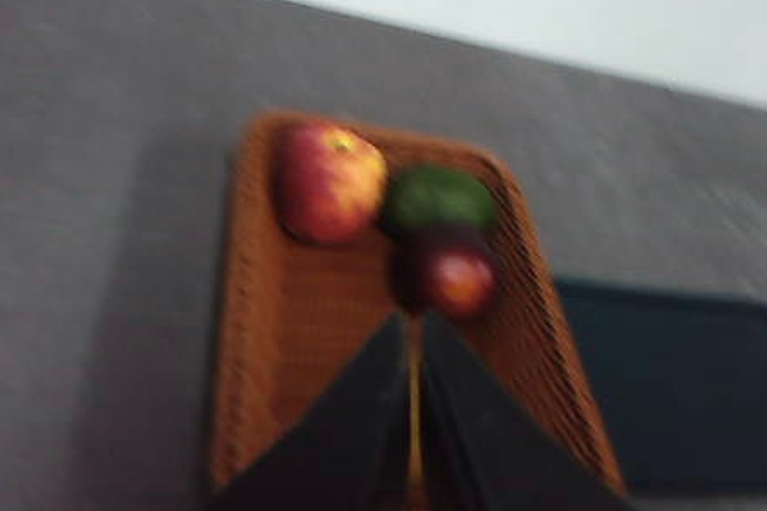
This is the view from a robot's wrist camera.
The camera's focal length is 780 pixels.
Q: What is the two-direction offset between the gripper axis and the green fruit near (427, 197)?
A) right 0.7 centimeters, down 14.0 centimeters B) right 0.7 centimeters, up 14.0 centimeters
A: A
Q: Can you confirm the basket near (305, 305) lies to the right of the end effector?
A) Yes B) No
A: B
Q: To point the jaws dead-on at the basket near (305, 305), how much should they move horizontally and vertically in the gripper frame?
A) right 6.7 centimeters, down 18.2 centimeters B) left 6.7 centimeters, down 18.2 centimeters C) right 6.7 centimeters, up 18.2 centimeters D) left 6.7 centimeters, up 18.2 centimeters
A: B
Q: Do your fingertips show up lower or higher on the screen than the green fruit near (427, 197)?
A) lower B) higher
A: A
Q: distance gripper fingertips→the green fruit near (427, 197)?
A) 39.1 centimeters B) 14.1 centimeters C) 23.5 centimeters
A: A
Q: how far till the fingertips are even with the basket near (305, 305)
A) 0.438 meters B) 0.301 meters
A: B
